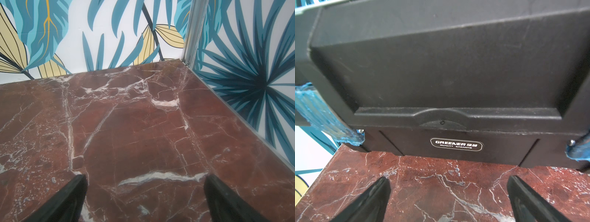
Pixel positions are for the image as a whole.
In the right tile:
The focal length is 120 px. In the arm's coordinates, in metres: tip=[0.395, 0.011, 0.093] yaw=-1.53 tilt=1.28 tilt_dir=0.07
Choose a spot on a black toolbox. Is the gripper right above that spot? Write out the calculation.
Black toolbox: pixel (444, 67)
Spot straight below the gripper: (455, 206)
Offset right in the image ≈ 0.006 m, ignoring height (the point only appears left of the landing spot because of the viewpoint)
Offset up in the image ≈ 0.041 m
Image right, in the arm's axes = (cos(yaw), sin(yaw)) = (cos(-1.53), sin(-1.53)) = (0.041, -0.999)
Image up, in the arm's axes = (-sin(yaw), cos(yaw)) = (0.999, 0.041)
Move = offset right * image right + offset up * image up = 0.006 * (0.041, -0.999) + 0.041 * (0.999, 0.041) = (0.041, -0.004) m
Goal = tip + move = (0.395, 0.011) + (0.041, -0.004) = (0.436, 0.007) m
Distance to move = sqrt(0.041^2 + (-0.004)^2) = 0.041 m
Lined up (within 0.02 m)? 0.041 >= 0.02, so no
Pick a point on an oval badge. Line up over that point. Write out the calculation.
Oval badge: pixel (456, 143)
Spot straight below the gripper: (455, 206)
Offset right in the image ≈ 0.008 m
Offset up in the image ≈ 0.045 m
Image right, in the arm's axes = (cos(yaw), sin(yaw)) = (cos(-1.53), sin(-1.53)) = (0.041, -0.999)
Image up, in the arm's axes = (-sin(yaw), cos(yaw)) = (0.999, 0.041)
Move = offset right * image right + offset up * image up = 0.008 * (0.041, -0.999) + 0.045 * (0.999, 0.041) = (0.045, -0.006) m
Goal = tip + move = (0.395, 0.011) + (0.045, -0.006) = (0.440, 0.005) m
Distance to move = sqrt(0.045^2 + (-0.006)^2) = 0.045 m
Lined up already (within 0.02 m)? 0.045 >= 0.02, so no
